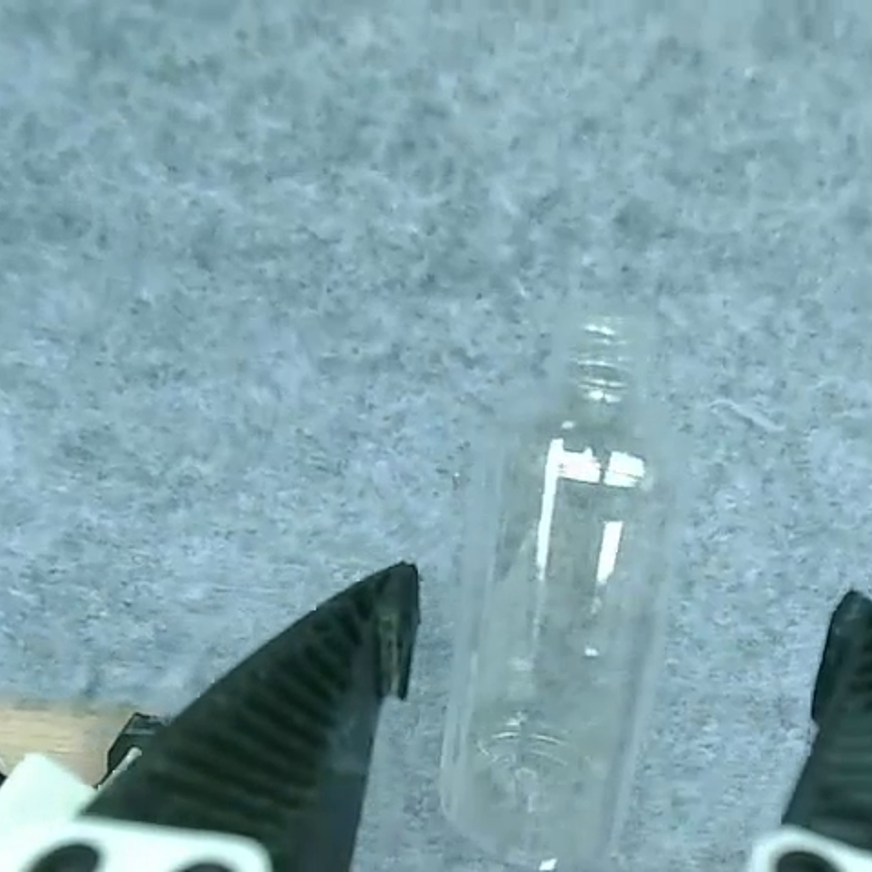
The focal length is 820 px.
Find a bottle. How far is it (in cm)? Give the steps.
Pixel: (564, 604)
Opposite edges: (462, 583), (670, 601)
Apparent span = sqrt((670 - 462)^2 + (601 - 583)^2) = 209 px
True span ≈ 4.7 cm
Depth = focal length * true span / apparent span = 820 * 4.7 / 209 = 18.4 cm
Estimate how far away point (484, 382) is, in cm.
16.7
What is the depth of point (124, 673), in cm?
18.8
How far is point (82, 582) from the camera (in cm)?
18.0
